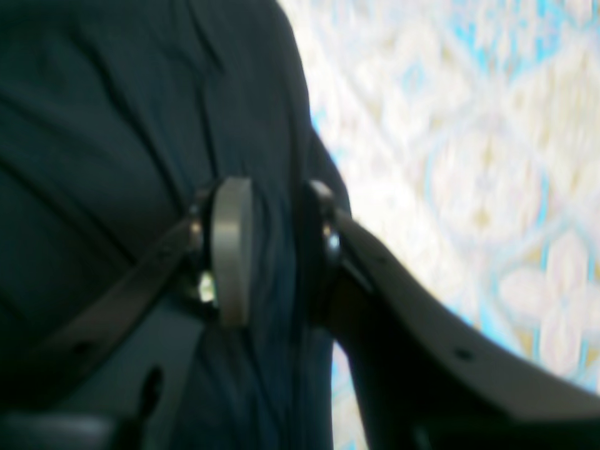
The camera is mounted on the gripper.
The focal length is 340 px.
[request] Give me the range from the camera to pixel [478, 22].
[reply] Around 27.5 cm.
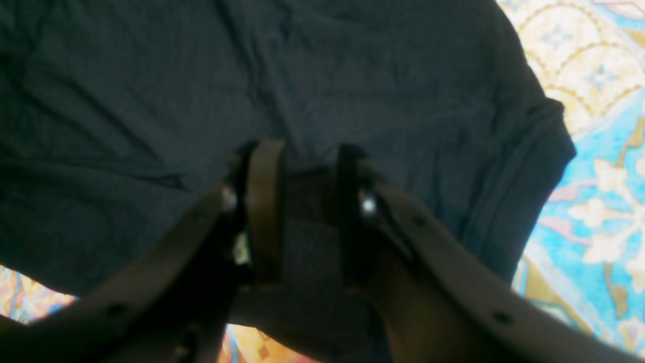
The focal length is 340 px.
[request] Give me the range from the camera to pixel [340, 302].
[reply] Around 19.8 cm.
